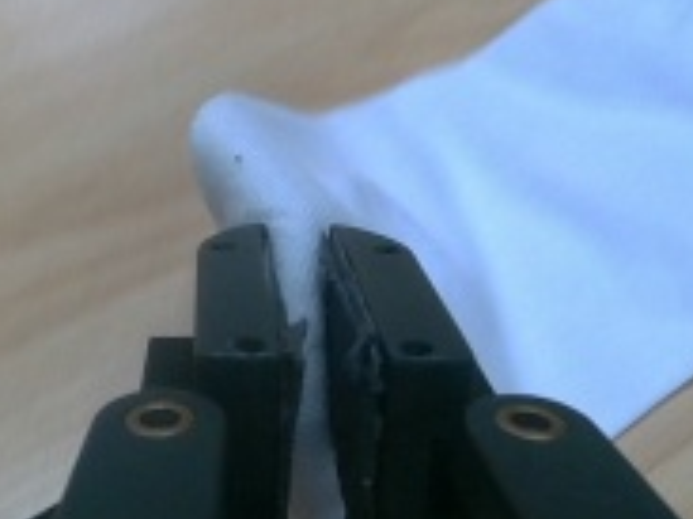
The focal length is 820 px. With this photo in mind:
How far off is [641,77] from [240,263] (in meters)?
0.124

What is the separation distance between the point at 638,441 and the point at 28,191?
130 mm

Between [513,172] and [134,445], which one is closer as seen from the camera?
[134,445]

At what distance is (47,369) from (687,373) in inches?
4.73

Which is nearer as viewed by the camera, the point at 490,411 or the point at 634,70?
the point at 490,411

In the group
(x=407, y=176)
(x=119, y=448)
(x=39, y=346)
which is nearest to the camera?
(x=119, y=448)

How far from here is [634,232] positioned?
6.77 inches

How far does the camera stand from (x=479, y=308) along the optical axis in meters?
0.159

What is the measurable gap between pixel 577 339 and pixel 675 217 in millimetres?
36

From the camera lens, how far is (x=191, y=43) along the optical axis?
0.189 m

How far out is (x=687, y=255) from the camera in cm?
17.1

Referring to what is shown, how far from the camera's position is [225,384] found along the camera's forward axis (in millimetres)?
82

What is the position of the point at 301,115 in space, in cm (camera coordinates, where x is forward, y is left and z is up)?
(17.9, 1.0, 3.1)

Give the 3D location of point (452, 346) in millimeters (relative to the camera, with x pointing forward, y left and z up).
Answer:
(86, -11, -9)

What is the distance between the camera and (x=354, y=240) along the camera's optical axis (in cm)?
11.3

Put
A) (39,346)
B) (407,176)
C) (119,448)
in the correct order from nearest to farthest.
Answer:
(119,448), (39,346), (407,176)

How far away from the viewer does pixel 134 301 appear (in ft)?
0.521

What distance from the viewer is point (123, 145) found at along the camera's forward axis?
0.575 ft

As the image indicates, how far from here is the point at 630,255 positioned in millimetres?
170

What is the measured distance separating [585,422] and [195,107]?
0.126 meters

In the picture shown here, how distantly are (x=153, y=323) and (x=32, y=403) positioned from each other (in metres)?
0.028

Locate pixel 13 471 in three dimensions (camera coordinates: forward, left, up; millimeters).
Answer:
(141, 61, -39)
